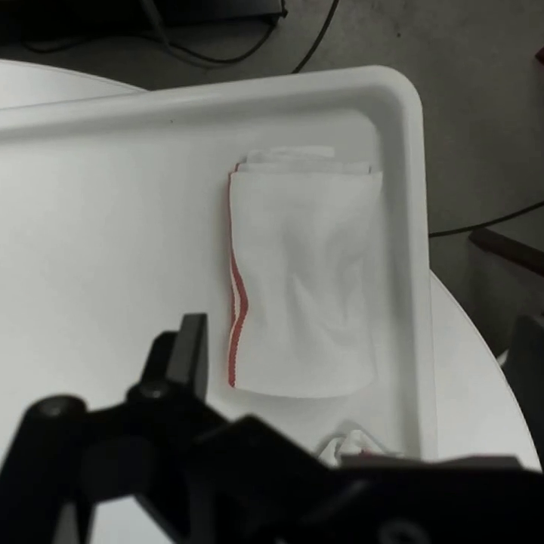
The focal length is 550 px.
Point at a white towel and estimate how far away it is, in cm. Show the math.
Pixel: (299, 346)
Opposite edges: (303, 397), (305, 150)
Span in the image = sqrt((305 - 303)**2 + (397 - 150)**2) = 247 px
Physical span ~ 16.4 cm
Distance = focal length * physical span / span in the image = 550 * 16.4 / 247 = 36.5 cm
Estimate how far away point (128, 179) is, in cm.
36.8
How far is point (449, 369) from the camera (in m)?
0.425
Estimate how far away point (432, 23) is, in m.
1.194
